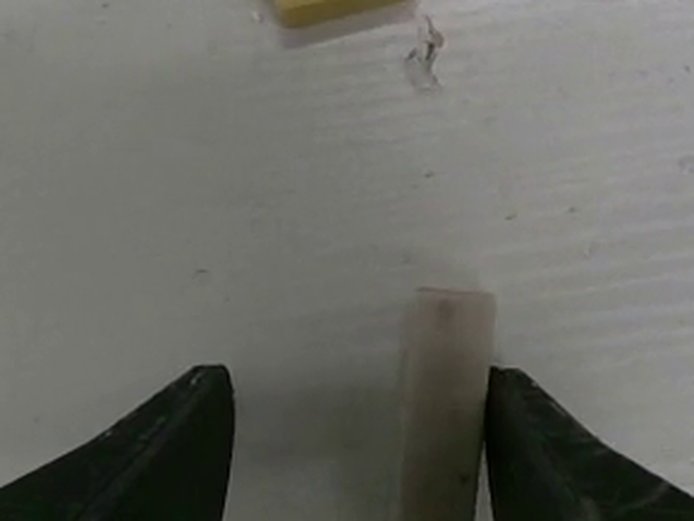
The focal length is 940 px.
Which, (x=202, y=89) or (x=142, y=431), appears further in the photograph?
(x=202, y=89)

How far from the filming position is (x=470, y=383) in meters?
0.144

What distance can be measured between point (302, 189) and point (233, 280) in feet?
0.061

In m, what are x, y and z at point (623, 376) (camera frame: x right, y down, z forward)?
(0.045, 0.019, 0.150)

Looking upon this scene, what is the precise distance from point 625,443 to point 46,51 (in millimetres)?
114

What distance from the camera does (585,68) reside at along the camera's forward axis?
5.91 inches

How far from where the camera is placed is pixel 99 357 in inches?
6.06

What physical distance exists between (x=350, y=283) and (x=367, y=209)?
1.2cm

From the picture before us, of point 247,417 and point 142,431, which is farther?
point 247,417

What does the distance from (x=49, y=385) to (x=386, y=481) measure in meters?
0.057

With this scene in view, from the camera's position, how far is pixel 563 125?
150 millimetres

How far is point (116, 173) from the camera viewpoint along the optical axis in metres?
0.154

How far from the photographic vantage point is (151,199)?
15.4 cm

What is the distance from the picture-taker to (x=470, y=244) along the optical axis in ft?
0.495

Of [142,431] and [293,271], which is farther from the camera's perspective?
[293,271]

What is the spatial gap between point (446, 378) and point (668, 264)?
41 mm

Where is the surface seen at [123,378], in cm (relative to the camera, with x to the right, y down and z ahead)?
(-3.6, 1.9, 15.4)

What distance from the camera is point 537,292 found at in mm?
150

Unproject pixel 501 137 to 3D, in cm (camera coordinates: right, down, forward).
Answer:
(2.5, -2.0, 15.1)

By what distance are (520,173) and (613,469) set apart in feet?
0.214

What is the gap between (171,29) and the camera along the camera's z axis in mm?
153
